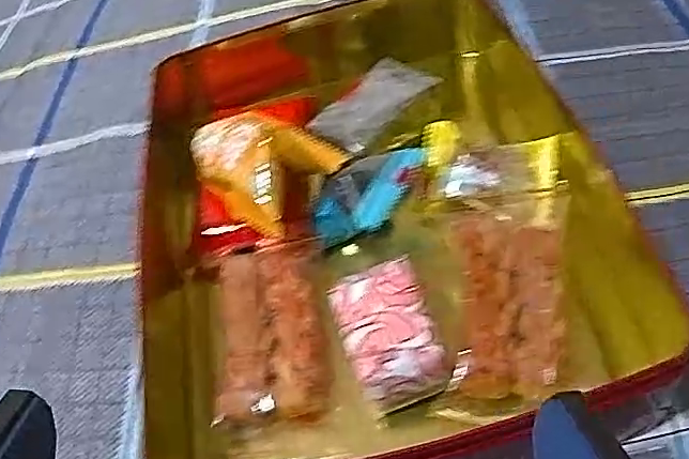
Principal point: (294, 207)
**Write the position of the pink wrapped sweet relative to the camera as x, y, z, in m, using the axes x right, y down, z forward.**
(0.033, 0.041, 0.222)

